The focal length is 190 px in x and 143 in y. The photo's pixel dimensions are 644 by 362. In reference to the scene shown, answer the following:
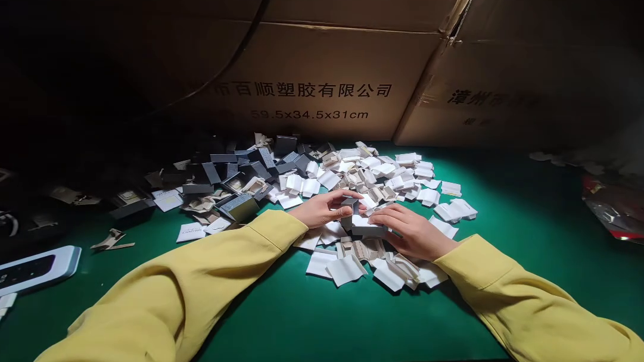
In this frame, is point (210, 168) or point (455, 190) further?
point (455, 190)

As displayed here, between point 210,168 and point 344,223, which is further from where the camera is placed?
point 210,168

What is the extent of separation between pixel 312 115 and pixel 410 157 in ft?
0.915

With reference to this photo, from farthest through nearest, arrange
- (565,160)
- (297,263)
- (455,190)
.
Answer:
(565,160) > (455,190) > (297,263)

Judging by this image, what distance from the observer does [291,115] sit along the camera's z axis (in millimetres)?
461

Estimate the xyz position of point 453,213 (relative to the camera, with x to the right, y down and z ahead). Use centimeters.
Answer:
(25.2, 8.3, 35.3)

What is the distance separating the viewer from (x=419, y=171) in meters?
0.443

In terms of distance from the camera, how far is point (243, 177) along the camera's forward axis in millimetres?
398

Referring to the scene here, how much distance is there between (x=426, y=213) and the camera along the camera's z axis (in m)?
0.379

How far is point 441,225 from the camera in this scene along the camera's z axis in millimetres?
351

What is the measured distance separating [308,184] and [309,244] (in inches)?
6.30

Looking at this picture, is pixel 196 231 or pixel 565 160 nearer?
pixel 196 231

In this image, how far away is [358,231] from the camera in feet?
1.003

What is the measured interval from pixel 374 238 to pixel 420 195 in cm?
17.2

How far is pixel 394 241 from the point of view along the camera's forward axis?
0.293 m

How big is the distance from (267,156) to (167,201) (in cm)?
22.1

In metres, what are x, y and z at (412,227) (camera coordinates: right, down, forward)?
(0.127, 0.087, 0.262)

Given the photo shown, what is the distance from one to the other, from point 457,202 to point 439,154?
0.243 m

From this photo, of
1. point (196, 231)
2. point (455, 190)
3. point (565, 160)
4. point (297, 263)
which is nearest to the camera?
point (297, 263)

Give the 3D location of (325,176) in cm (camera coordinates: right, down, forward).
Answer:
(0.8, -1.4, 41.9)

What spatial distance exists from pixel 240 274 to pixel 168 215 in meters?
0.226

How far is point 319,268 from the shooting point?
0.289 meters

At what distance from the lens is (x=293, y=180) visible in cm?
38.8
